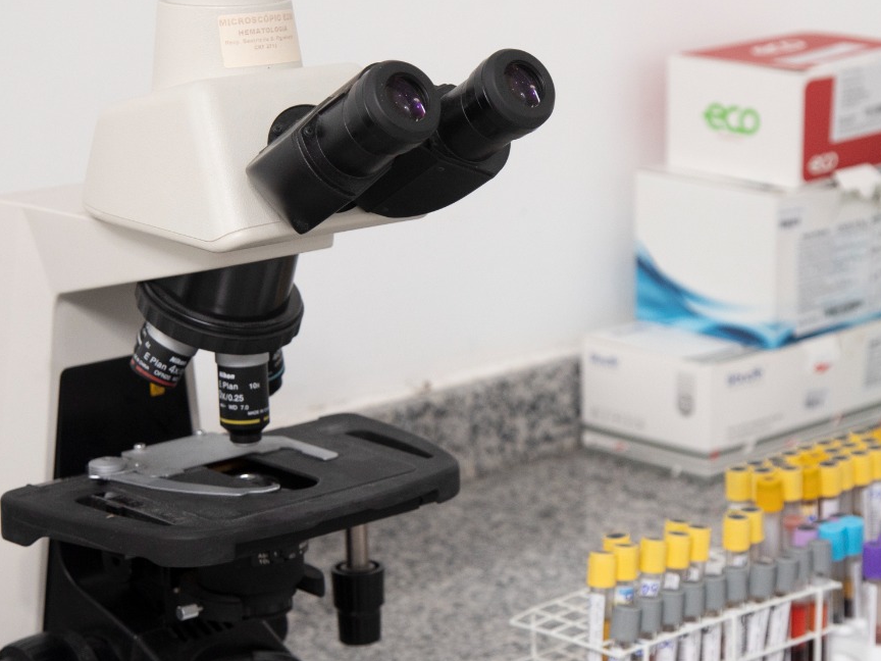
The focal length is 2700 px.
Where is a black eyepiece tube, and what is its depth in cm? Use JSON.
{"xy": [345, 142], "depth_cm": 120.2}
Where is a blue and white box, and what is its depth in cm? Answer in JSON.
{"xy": [774, 252], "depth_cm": 174.2}
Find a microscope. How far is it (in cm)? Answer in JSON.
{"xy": [118, 451], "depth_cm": 136.6}
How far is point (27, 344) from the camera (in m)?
1.327
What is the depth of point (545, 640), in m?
1.533
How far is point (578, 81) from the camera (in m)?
1.806
